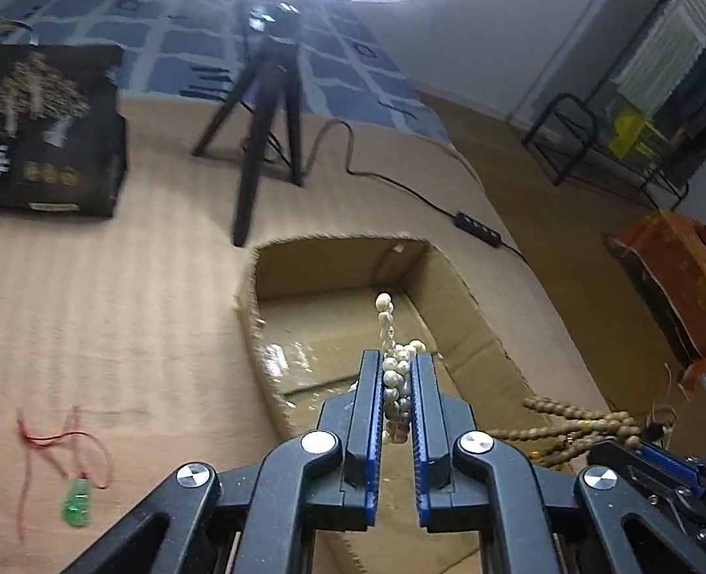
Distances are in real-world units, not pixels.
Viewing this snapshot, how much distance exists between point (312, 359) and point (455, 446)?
0.725ft

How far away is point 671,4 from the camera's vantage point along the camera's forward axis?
100.8 centimetres

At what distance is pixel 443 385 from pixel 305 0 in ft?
3.96

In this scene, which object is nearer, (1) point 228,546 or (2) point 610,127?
(1) point 228,546

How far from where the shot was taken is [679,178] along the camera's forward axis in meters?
1.82

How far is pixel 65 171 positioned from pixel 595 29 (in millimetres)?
2327

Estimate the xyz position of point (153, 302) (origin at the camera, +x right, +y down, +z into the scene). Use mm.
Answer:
(-150, 13, 276)

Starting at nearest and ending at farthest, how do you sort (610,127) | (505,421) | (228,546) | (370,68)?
(228,546)
(505,421)
(370,68)
(610,127)

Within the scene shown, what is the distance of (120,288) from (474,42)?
1.84 m

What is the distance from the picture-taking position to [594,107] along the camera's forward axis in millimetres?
1783

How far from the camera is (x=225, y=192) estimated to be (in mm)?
376

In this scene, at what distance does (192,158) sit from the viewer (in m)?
0.39

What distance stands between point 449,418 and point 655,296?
1.69 meters

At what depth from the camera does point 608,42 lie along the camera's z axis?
5.201 ft

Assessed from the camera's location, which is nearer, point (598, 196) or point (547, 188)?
point (547, 188)

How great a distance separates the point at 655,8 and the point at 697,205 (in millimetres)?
1660

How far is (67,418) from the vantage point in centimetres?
19.9

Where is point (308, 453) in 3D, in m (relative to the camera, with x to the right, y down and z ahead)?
(-0.010, 0.035, 0.079)

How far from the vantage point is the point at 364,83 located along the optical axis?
2.346 ft

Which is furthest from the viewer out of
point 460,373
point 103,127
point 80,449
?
point 460,373

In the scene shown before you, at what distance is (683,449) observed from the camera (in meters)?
0.86

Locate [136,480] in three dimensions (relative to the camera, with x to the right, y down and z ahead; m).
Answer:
(-0.133, 0.117, 0.198)

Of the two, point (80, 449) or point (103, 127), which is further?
point (103, 127)
